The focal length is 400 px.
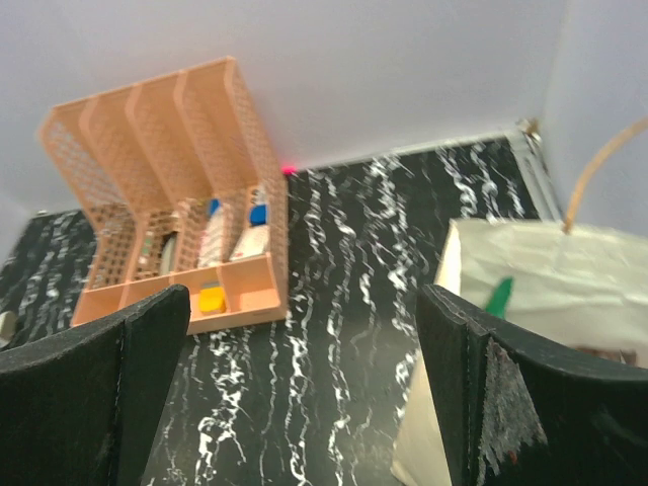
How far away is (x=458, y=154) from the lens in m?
0.755

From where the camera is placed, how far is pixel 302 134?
79.3cm

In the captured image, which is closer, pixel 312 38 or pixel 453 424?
pixel 453 424

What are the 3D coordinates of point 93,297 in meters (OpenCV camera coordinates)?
(-0.382, 0.083, 0.652)

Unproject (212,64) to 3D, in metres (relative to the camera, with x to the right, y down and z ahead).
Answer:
(-0.175, -0.284, 0.615)

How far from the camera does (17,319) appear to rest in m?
0.772

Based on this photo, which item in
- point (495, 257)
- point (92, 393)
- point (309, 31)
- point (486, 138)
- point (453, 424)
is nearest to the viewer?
point (92, 393)

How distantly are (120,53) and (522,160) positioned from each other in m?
0.727

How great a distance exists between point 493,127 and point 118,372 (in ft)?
2.678

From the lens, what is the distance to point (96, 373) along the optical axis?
0.279 feet

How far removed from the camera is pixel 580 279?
1.109ft

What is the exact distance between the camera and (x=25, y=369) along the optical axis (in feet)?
0.224

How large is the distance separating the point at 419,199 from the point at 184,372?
0.486 m

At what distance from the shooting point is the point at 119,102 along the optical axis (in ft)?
2.142

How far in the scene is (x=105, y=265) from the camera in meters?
0.711

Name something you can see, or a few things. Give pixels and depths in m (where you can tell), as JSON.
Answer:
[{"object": "green packet", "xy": [498, 296], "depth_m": 0.344}, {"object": "thin brown cord handle", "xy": [582, 182]}, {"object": "paper bag", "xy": [552, 267], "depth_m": 0.344}]

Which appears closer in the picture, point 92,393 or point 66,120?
point 92,393

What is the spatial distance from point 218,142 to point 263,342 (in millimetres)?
357
